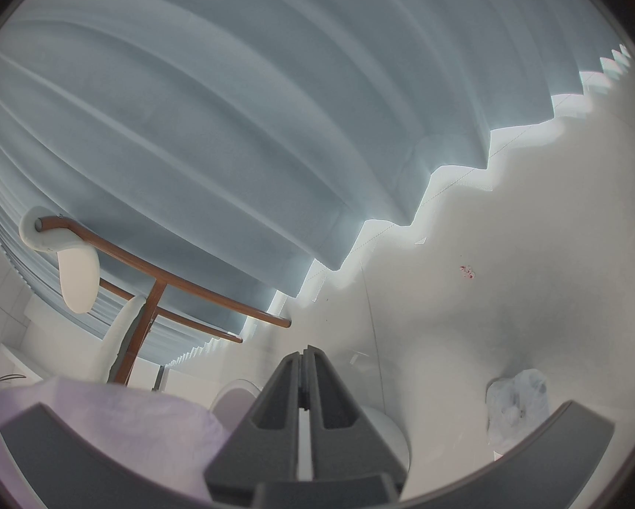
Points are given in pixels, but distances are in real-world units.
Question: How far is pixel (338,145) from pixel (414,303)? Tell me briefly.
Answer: The estimated distance from pixel (414,303) to pixel (338,145) is 13.1 in.

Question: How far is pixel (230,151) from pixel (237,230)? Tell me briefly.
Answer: The estimated distance from pixel (237,230) to pixel (230,151) is 8.0 in.

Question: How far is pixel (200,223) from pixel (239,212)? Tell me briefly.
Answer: The estimated distance from pixel (239,212) to pixel (200,223) is 4.1 in.

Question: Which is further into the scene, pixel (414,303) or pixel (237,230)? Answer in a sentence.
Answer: Of pixel (414,303) and pixel (237,230), the one farther from the camera is pixel (237,230).

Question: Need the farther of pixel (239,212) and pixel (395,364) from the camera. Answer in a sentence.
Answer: Of pixel (239,212) and pixel (395,364), the more distant from the viewpoint is pixel (239,212).

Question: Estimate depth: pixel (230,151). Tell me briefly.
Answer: Measured from the camera, pixel (230,151) is 13.7 in away.

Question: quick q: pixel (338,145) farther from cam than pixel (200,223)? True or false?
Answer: false

